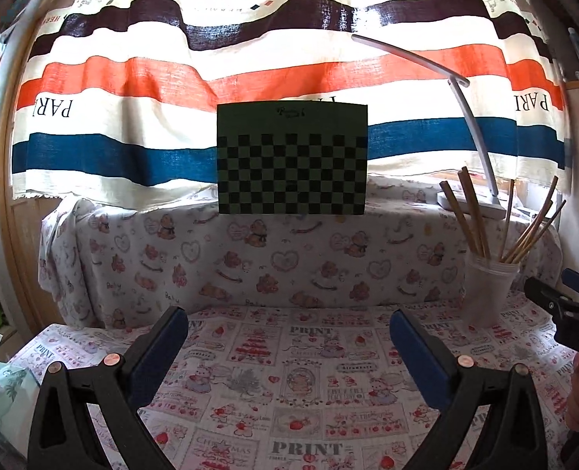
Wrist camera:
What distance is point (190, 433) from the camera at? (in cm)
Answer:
approx. 13.1 cm
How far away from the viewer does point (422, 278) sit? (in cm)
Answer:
approx. 32.3 cm
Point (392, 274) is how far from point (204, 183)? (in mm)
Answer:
approx. 314 mm
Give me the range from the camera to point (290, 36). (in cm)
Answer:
approx. 26.4 cm
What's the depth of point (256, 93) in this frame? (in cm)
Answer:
approx. 30.8 cm
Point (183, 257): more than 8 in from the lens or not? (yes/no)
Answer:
yes
